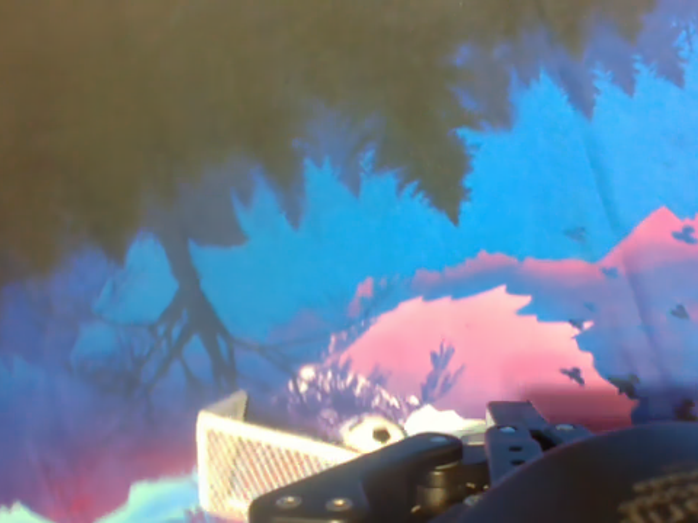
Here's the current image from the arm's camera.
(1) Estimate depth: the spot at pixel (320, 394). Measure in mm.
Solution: Roughly 372mm.
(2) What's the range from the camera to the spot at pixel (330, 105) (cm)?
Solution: Estimated at 36.9cm.
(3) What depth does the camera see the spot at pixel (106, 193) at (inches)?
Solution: 15.7in, roughly.
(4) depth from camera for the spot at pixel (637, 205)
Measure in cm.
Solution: 33.4cm.
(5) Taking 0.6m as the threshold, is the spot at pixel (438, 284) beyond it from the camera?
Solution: No.
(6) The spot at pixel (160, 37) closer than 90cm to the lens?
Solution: Yes.
